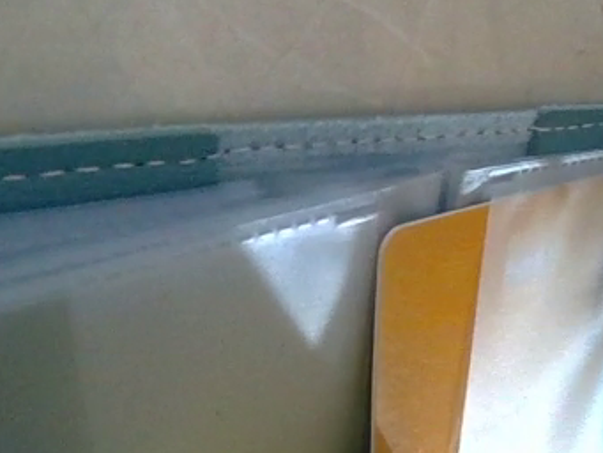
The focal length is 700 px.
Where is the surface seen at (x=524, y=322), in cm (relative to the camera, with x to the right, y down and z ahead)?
(3.3, 1.4, 10.1)

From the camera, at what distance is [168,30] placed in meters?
0.067

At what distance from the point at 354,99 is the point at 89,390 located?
0.041m

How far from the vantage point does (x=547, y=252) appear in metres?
0.098

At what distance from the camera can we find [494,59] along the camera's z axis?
3.39 inches

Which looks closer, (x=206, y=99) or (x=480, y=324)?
(x=206, y=99)

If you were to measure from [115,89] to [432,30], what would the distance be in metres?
0.036

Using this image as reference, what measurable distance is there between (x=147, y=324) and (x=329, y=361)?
2.4 centimetres

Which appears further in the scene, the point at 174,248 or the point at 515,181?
the point at 515,181

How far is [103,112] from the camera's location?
2.63 inches

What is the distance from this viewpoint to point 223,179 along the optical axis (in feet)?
0.239

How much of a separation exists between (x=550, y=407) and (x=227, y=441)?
64 mm

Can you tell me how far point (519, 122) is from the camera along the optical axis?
0.089 meters

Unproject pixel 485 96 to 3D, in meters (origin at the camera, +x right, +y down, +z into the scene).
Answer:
(0.024, -0.017, 0.088)

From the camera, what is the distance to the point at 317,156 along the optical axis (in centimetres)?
7.7

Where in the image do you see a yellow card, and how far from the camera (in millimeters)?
[430, 344], 88 millimeters

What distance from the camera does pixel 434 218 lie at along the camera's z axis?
8.1 centimetres
